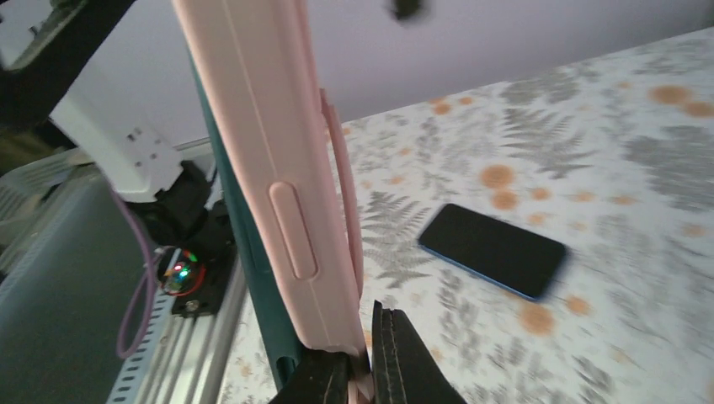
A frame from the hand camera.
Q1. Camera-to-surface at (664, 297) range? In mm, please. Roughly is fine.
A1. 306 millimetres

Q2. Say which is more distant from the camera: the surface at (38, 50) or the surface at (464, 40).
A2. the surface at (464, 40)

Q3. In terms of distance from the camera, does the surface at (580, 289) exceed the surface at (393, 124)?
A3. no

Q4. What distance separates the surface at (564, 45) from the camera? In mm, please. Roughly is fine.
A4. 584 millimetres

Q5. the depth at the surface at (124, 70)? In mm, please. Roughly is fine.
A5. 651 millimetres

